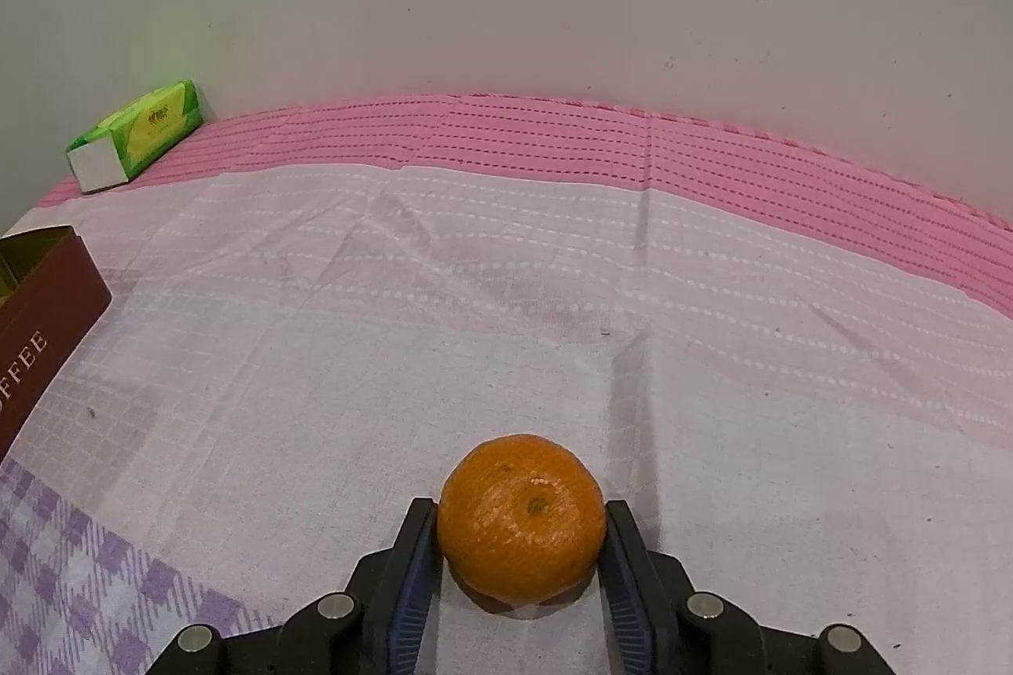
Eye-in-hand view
Prompt: Sweeping your eyes across from the right edge, would the green tissue pack be seen after or before the midpoint? Format: JSON
Response: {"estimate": "after"}

Prompt: For the green tissue pack to be kept by the crop, which half of the frame should be trimmed off, left or right? Format: JSON
Response: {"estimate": "right"}

Prompt: Suppose you skip the mandarin at x=519, y=509 except when it is nearer the camera than the green tissue pack. Do you skip the mandarin at x=519, y=509? Format: JSON
Response: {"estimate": "no"}

